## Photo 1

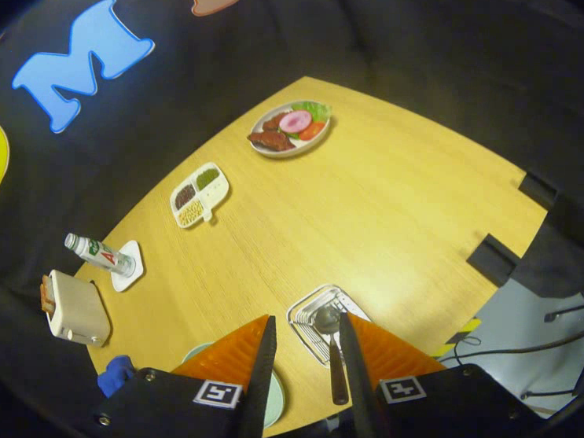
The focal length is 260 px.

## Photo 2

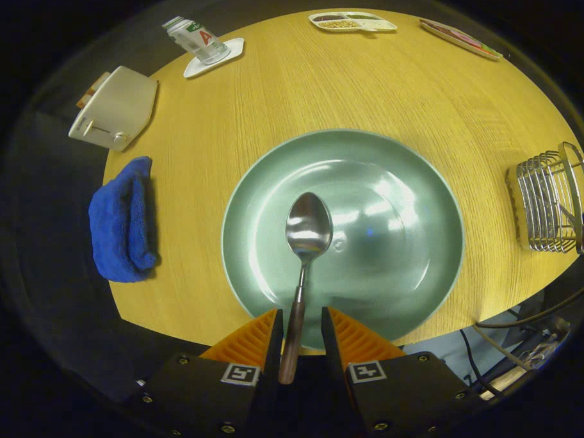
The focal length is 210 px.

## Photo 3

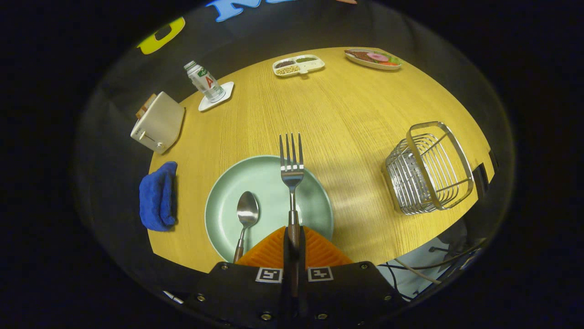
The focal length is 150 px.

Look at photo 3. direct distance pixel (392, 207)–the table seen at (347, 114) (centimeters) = 21
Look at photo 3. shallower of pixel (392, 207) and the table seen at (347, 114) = pixel (392, 207)
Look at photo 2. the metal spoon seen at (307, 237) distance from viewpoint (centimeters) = 17
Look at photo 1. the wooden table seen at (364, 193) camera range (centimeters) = 46
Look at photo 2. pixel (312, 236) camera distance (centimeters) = 17
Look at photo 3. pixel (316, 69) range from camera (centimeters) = 34
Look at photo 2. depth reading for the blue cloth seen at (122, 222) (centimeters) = 19
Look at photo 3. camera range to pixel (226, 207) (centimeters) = 22
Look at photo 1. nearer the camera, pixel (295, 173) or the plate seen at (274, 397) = plate seen at (274, 397)
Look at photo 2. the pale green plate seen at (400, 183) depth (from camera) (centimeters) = 16
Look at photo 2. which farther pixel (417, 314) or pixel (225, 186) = pixel (225, 186)
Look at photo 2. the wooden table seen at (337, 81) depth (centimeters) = 20
